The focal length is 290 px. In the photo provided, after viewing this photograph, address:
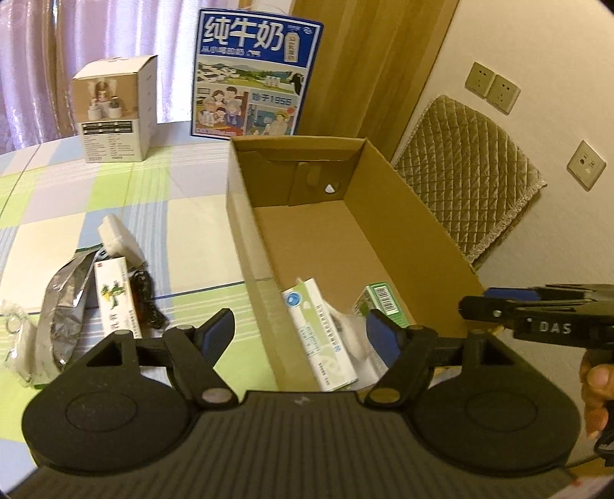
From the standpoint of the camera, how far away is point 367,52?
62.7 centimetres

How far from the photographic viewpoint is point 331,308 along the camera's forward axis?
1.087ft

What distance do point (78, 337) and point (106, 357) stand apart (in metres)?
0.271

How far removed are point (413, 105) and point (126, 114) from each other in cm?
84.7

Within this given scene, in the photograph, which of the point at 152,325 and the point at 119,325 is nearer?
the point at 119,325

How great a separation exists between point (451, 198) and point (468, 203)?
60 millimetres

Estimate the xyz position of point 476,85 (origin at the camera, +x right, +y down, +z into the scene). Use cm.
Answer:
(49.8, -45.7, 61.9)

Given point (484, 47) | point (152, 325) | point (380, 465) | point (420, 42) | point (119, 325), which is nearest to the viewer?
point (380, 465)

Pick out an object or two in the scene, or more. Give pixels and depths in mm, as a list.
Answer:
- table (184, 215): 413 mm
- yellow-green carton (321, 339): 278 mm

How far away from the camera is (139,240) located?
36.4cm

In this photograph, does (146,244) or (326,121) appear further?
(326,121)

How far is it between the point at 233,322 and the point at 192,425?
0.296 ft

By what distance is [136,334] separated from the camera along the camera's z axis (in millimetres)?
245

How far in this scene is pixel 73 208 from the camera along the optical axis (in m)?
0.363

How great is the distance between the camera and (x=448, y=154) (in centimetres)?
71.0

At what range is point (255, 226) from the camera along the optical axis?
25.0 centimetres

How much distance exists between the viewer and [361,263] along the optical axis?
43.0 centimetres

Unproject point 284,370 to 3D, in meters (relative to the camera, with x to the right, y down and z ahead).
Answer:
(-0.016, 0.111, 0.237)
